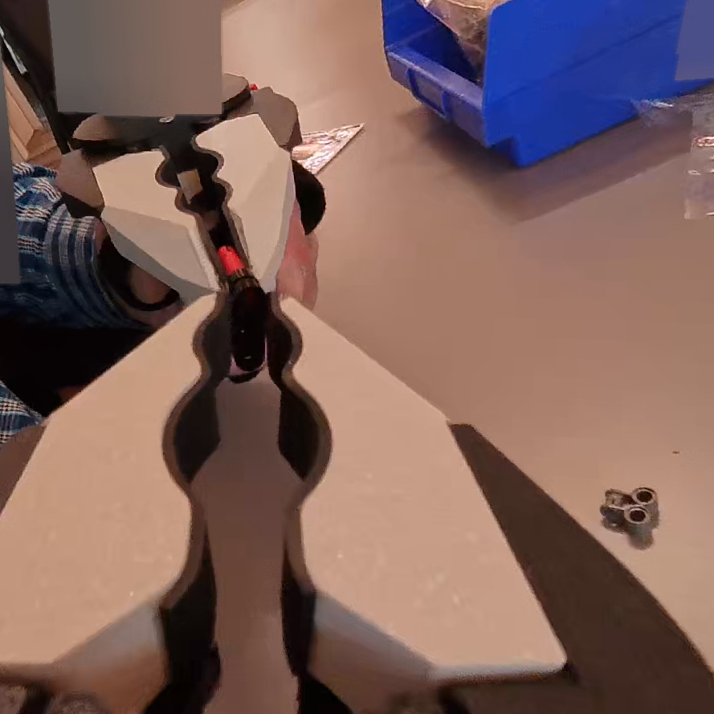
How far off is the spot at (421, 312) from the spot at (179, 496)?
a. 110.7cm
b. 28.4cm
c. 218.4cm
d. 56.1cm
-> b.
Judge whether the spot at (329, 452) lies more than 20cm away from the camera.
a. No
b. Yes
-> a.
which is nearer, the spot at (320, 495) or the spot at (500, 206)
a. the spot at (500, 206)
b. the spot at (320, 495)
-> b.
